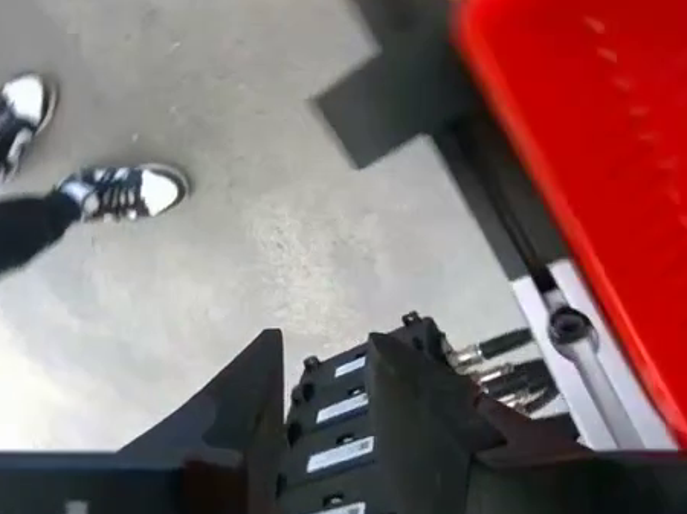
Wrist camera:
fingertip plane to the red basket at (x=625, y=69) - 0.011 metres
end effector line-up move for the red basket - right by 0.059 metres, then up by 0.057 metres
